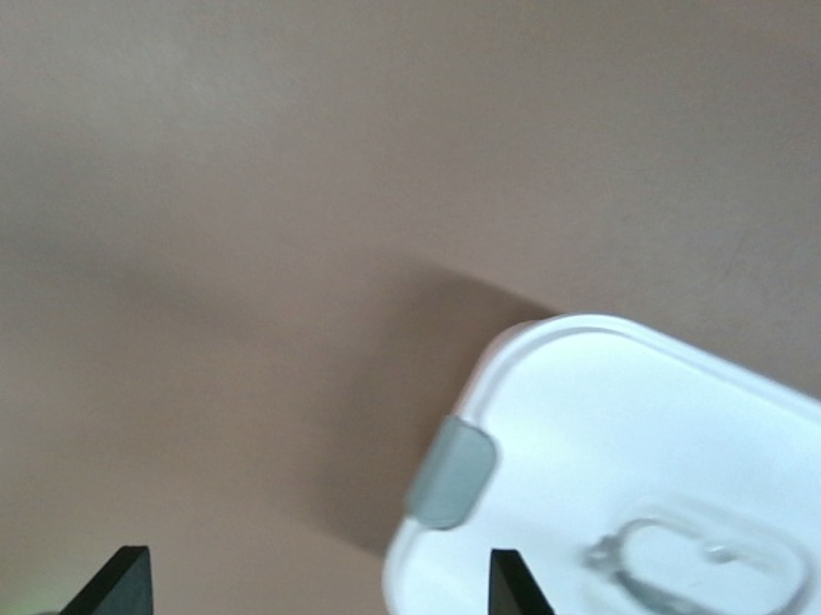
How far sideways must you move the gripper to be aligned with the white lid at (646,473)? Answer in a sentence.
The left-right offset of the white lid at (646,473) with respect to the end effector is 6.8 inches right.
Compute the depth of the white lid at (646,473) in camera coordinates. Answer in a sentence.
Measured from the camera, the white lid at (646,473) is 12.6 inches away.
